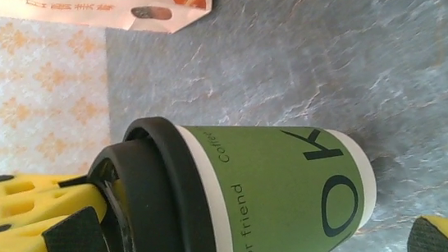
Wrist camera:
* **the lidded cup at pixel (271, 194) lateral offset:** Right 0.8 centimeters.
